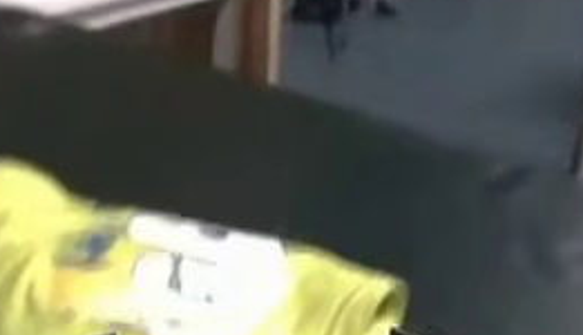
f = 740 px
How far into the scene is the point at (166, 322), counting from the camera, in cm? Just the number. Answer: 34.8
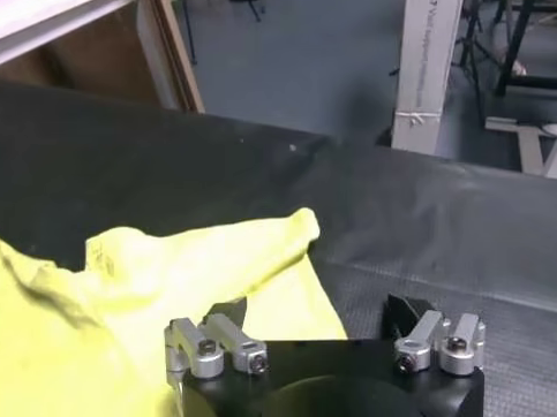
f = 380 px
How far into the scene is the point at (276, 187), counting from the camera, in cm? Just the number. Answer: 30.7
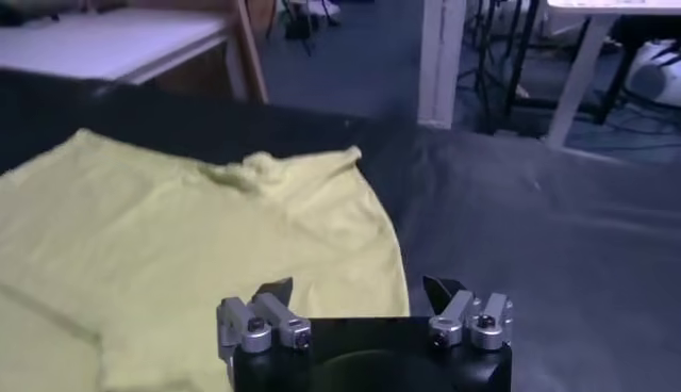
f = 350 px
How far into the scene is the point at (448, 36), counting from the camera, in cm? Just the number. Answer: 100.9
